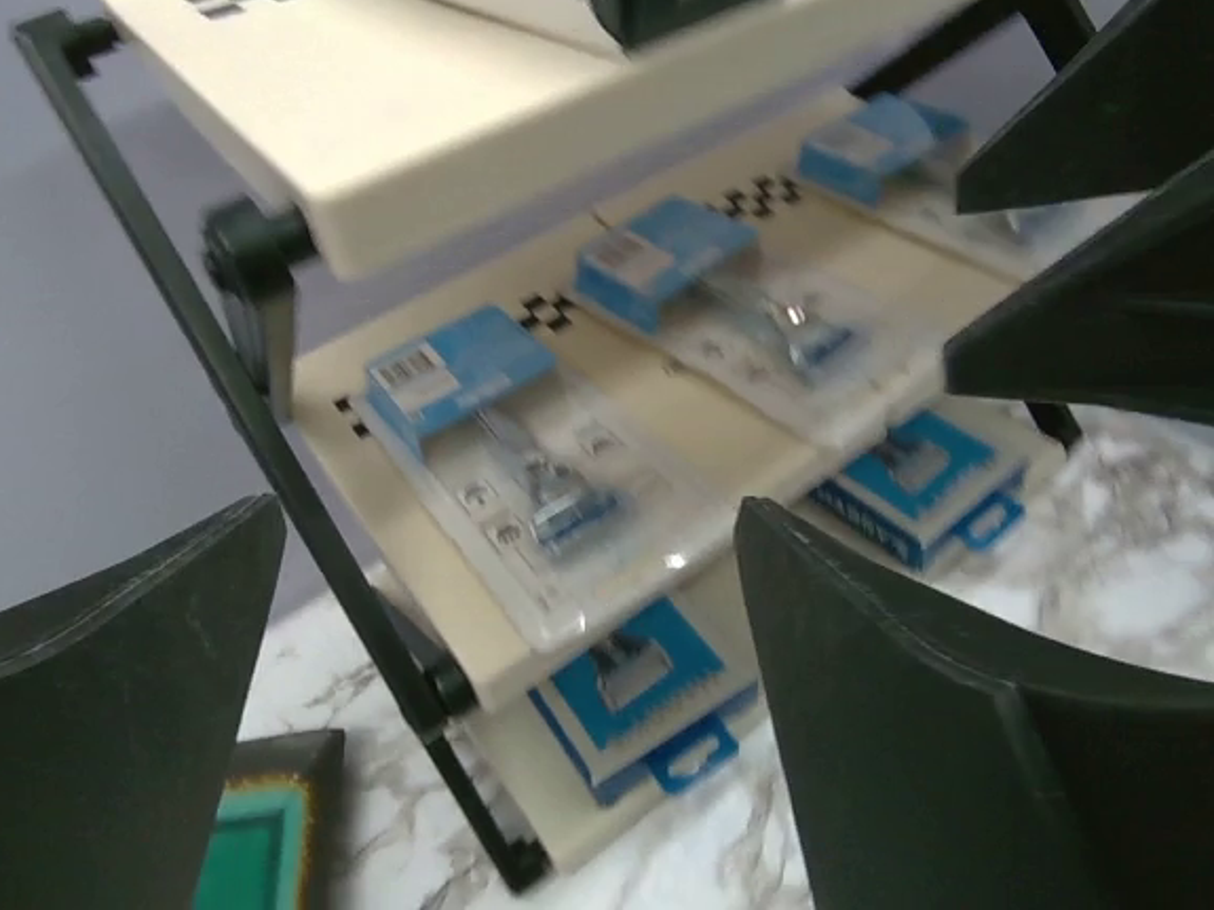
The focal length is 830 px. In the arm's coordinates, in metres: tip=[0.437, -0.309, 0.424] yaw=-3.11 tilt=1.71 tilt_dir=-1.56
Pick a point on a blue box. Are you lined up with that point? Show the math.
Blue box: pixel (649, 260)
Going straight down, the gripper lands at: (599, 859)
Gap right in the picture ≈ 0.045 m
Gap up in the picture ≈ 0.297 m
Picture right, in the arm's axes = (cos(yaw), sin(yaw)) = (cos(-3.11), sin(-3.11)) = (-1.000, -0.032)
Picture up, in the arm's axes = (-sin(yaw), cos(yaw)) = (0.032, -1.000)
Move = gap right × picture right + gap up × picture up = 0.045 × (-1.000, -0.032) + 0.297 × (0.032, -1.000) = (-0.035, -0.298) m
Goal = tip + move = (0.437, -0.309) + (-0.035, -0.298) = (0.402, -0.607) m
Length of the move = √((-0.035)² + (-0.298)²) = 0.300 m
Lined up (within 0.02 m)? 0.300 ≥ 0.02, so no
